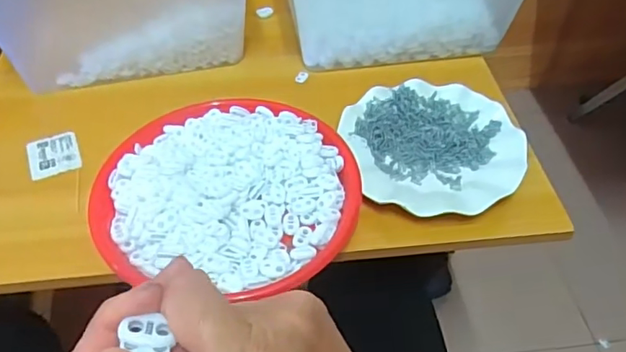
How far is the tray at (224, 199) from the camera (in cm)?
50.9
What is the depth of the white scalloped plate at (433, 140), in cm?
55.3
